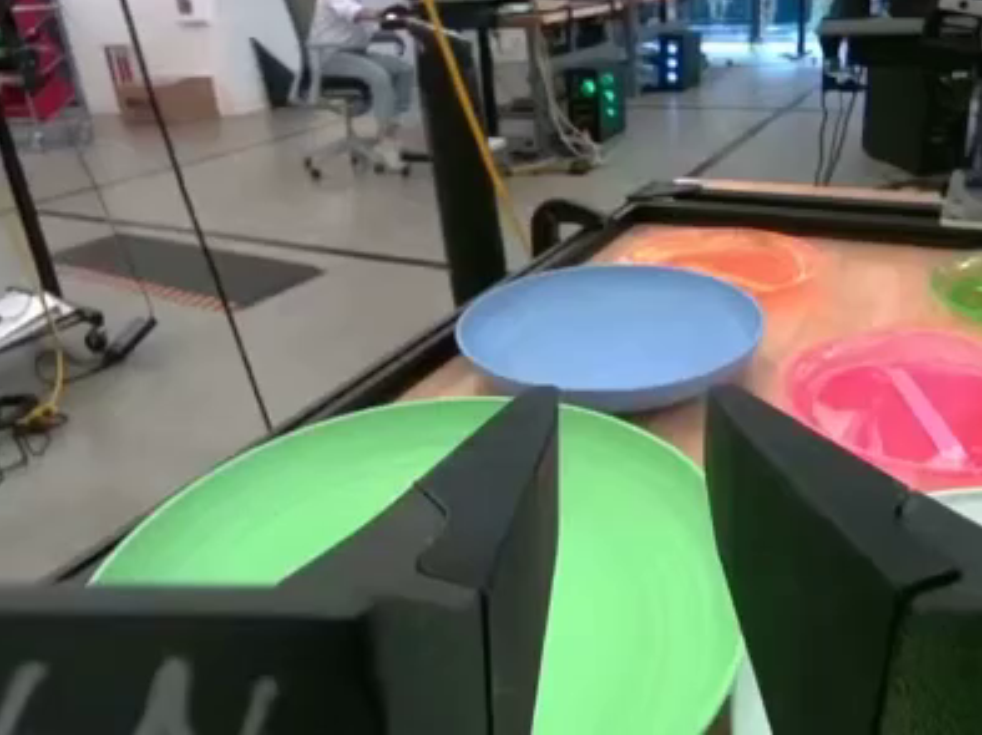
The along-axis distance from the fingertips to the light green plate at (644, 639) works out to fifteen centimetres.
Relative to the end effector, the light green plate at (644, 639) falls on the right.
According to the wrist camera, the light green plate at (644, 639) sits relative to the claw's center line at eighteen centimetres down.
